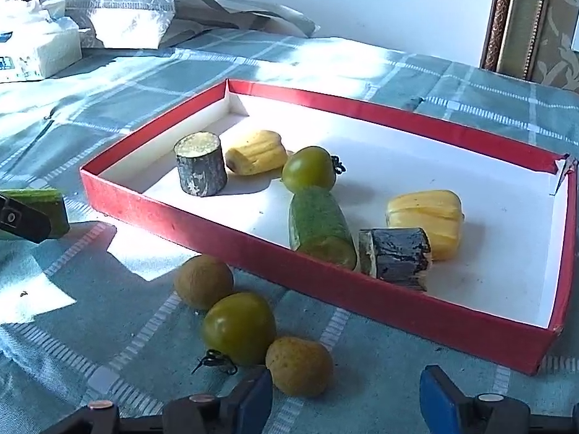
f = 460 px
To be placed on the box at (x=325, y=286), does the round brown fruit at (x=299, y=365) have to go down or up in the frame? Up
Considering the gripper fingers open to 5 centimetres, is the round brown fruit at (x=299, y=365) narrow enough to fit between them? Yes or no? Yes
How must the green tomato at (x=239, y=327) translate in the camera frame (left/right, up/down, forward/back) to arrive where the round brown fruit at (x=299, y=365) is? 2.8 centimetres to the right, 1.5 centimetres down and 0.8 centimetres back
